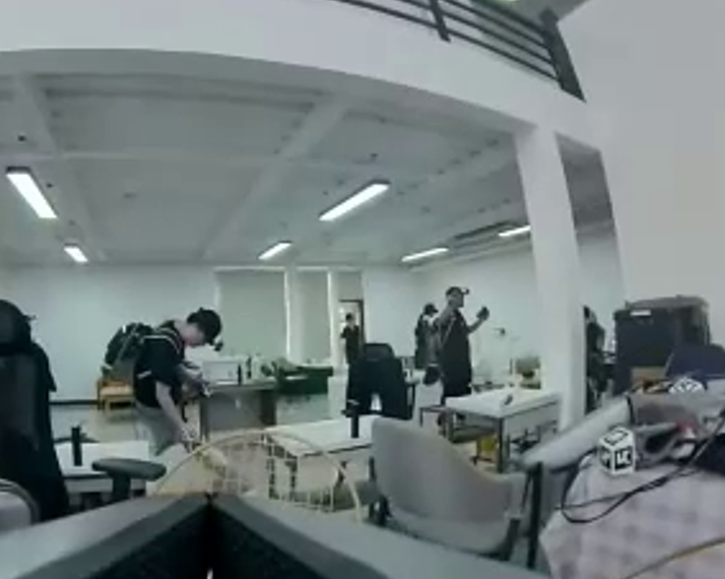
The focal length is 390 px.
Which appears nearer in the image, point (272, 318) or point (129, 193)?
point (129, 193)

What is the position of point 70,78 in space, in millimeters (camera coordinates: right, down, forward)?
(-1658, -1363, 1737)

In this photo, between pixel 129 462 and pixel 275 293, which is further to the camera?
pixel 275 293

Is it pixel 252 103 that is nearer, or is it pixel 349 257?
pixel 252 103

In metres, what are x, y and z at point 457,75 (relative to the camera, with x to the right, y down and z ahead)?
(0.680, -1.372, 2.491)

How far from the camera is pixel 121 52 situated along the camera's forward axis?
54.91 inches

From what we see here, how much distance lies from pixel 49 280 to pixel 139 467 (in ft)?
16.292

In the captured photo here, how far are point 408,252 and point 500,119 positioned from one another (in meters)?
3.341

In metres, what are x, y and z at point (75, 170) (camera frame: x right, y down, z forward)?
(-2.544, -1.175, 2.814)

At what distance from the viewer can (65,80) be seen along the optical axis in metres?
1.742

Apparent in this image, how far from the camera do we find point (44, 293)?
13.479 ft

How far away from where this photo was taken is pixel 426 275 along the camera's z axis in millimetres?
6640

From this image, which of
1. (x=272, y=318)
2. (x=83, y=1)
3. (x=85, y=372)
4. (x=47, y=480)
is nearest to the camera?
(x=47, y=480)

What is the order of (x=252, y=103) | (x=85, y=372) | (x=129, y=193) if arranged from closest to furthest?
(x=252, y=103) → (x=129, y=193) → (x=85, y=372)

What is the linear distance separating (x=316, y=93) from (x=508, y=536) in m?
2.680

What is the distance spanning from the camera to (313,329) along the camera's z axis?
5834 mm

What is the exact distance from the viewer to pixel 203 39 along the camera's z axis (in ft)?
5.222

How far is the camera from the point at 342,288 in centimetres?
591.3

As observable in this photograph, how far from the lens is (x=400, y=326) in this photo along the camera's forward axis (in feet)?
20.706

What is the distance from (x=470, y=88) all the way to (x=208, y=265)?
432.5 centimetres

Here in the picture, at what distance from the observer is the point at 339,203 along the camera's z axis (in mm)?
4137

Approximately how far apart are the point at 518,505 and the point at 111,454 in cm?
163.7

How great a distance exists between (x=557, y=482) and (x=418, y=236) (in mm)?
5027
